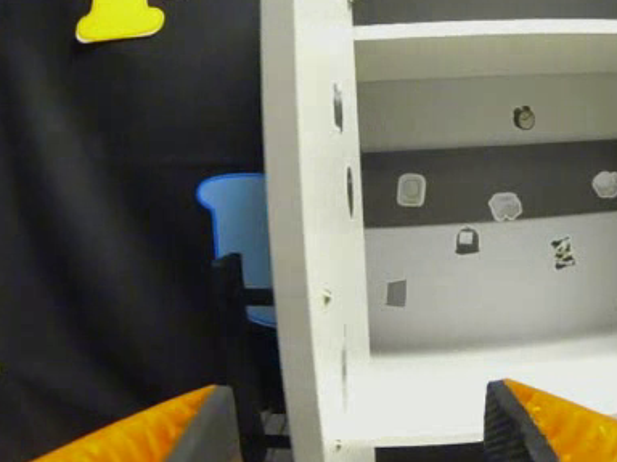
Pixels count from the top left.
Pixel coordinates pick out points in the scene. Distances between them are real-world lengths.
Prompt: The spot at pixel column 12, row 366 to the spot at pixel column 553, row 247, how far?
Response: 37.6 in

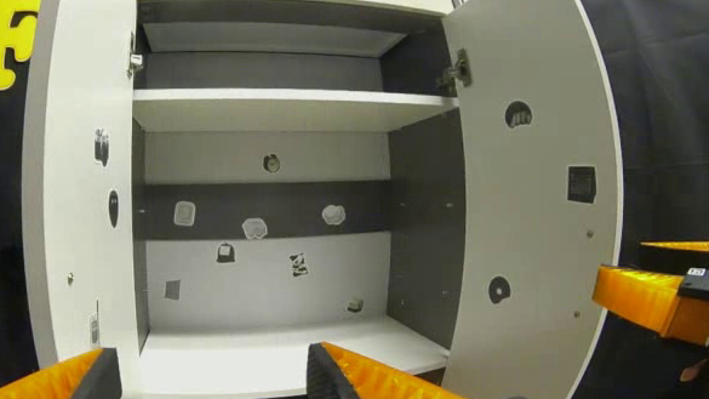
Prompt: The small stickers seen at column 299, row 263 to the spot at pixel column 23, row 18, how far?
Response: 33.3 in

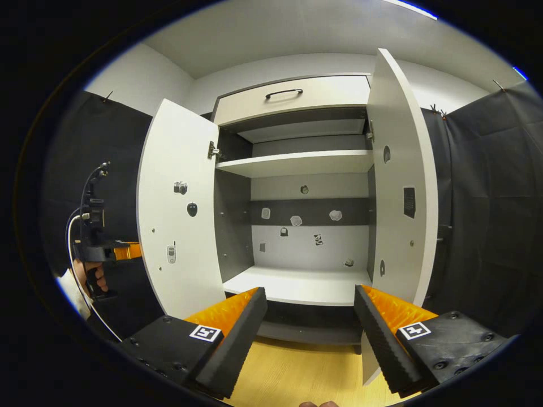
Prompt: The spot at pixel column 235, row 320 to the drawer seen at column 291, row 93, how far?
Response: 22.0 in

